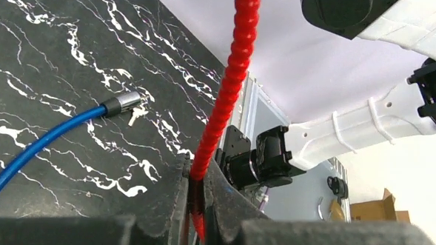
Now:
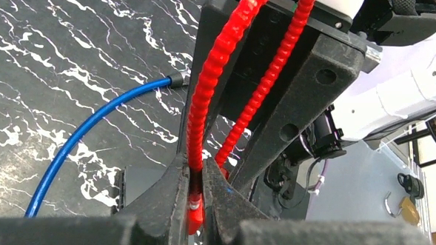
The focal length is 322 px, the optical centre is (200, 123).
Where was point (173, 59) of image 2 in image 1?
[107, 78]
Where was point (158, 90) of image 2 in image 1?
[89, 122]
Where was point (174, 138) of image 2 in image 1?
[112, 182]
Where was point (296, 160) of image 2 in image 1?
[243, 185]
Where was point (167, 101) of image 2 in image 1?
[102, 135]
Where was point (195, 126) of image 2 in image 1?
moved
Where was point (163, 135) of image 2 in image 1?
[99, 181]
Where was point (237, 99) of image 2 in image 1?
moved
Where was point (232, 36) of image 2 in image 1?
moved
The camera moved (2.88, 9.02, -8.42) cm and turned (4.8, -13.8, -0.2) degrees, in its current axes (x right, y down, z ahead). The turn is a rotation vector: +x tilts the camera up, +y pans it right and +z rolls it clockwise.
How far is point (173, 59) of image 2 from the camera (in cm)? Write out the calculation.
Match in image 1: (107, 78)
Lens distortion: small
Without the rotation = (107, 78) rotated by (-4.8, 13.8, 0.2) degrees = (188, 106)
Disparity in y = 106 - 59 = 47 px
Pixels from centre = 106 - 123 = -17 px
Depth = (focal length * move down - pixels from centre * move ahead) / disparity = (322 * 9.02 - (-17) * (-8.42)) / 47 = (2904.44 - 143.14) / 47 = 2761.3 / 47 = 58.8 cm
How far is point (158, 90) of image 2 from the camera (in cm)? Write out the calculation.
Match in image 1: (89, 122)
Lens distortion: small
Without the rotation = (89, 122) rotated by (-4.8, 13.8, 0.2) degrees = (170, 148)
Disparity in y = 148 - 90 = 58 px
Pixels from centre = 148 - 123 = 25 px
Depth = (focal length * move down - pixels from centre * move ahead) / disparity = (322 * 9.02 - 25 * (-8.42)) / 58 = (2904.44 - (-210.5)) / 58 = 3114.94 / 58 = 53.7 cm
